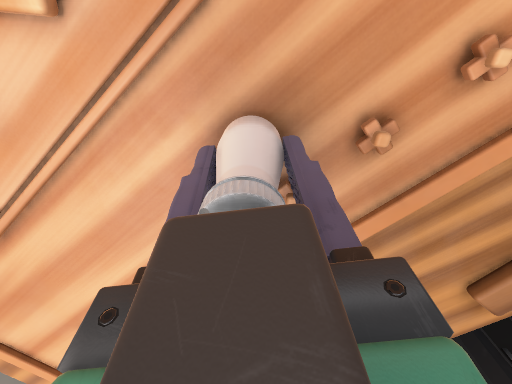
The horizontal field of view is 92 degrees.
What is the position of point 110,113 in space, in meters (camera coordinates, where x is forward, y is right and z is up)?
(0.176, -0.104, 0.056)

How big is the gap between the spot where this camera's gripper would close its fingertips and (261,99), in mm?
38

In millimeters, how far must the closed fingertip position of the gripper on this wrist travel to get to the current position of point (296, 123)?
41

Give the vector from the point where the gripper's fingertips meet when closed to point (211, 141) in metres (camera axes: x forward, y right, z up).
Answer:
(0.018, -0.029, 0.011)

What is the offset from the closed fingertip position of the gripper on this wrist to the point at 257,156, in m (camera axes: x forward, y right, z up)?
(-0.050, 0.005, -0.010)

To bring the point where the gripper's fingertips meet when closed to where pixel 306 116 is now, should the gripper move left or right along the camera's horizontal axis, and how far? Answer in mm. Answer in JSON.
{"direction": "right", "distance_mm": 40}

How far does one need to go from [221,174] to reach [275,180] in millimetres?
25

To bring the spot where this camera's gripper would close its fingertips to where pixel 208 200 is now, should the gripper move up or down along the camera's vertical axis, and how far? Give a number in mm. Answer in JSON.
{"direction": "down", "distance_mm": 30}

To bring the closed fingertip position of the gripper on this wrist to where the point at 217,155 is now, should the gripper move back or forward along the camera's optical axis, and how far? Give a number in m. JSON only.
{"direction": "back", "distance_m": 0.025}

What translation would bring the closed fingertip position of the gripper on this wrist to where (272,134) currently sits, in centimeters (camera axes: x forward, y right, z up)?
(-1.9, 1.4, 0.7)

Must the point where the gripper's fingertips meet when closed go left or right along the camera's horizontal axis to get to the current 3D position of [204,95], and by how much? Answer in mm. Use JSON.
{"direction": "left", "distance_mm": 31}

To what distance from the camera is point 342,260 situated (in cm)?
7.5

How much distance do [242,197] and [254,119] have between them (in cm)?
9.4

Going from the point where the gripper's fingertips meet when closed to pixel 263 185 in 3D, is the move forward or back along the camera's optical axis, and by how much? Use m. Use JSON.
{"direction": "back", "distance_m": 0.079}

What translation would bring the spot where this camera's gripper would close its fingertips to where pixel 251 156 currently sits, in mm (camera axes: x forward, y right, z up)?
(-51, 2, -10)

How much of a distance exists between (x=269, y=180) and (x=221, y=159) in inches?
1.33

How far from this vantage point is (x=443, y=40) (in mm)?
152

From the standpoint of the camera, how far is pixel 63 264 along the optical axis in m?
0.245

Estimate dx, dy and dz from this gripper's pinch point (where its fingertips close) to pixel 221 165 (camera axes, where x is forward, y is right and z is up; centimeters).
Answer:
(-4.6, -1.3, -1.4)

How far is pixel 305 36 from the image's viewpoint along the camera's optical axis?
0.152 meters
